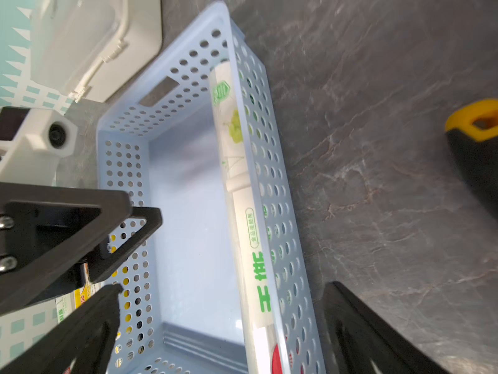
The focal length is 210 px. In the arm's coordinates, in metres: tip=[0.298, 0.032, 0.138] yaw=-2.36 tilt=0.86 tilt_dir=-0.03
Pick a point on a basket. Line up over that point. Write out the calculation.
Basket: at (181, 329)
Where the gripper would land: (273, 273)
Offset right in the image ~ -0.178 m
Offset up in the image ~ -0.118 m
Image right, in the arm's axes = (cos(yaw), sin(yaw)) = (cos(-2.36), sin(-2.36)) = (-0.710, -0.704)
Image up, in the arm's axes = (-sin(yaw), cos(yaw)) = (0.704, -0.710)
Move = offset right * image right + offset up * image up = -0.178 * (-0.710, -0.704) + (-0.118) * (0.704, -0.710) = (0.043, 0.209) m
Target = tip + move = (0.298, 0.032) + (0.043, 0.209) = (0.341, 0.241) m
Length of the move = sqrt(0.043**2 + 0.209**2) = 0.213 m
Lined up before the move (within 0.02 m)? 0.213 >= 0.02, so no
